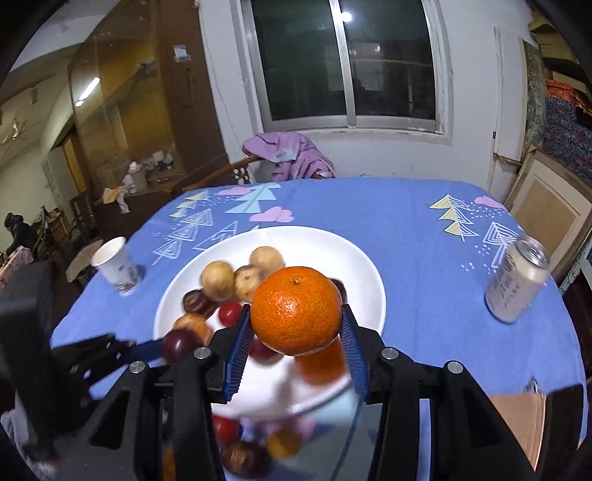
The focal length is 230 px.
The surface at [130, 264] vs the surface at [110, 171]: is the first one nearer the camera? Answer yes or no.
=> yes
Distance from camera to the surface at [279, 176]: does it exceed 3000 mm? Answer yes or no.
=> no
Say which is more distant from the camera: the surface at [427, 289] or the surface at [184, 166].
=> the surface at [184, 166]
How long would a straight line from the surface at [427, 289] to the surface at [110, 171] be? Measure in mm.
=> 2101 mm
